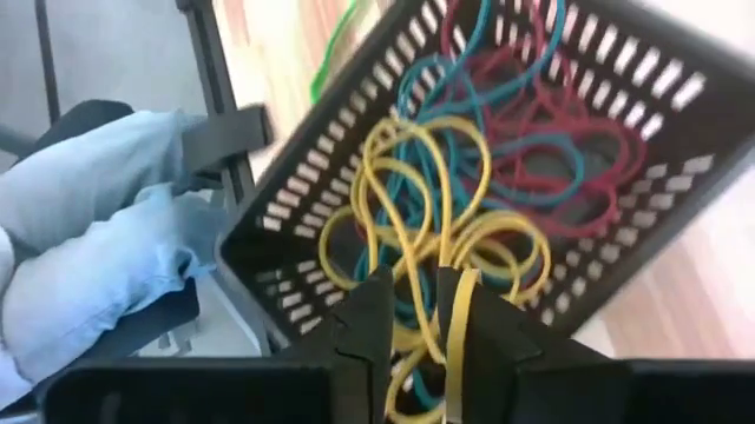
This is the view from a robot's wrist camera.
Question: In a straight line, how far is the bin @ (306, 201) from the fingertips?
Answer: roughly 77 millimeters

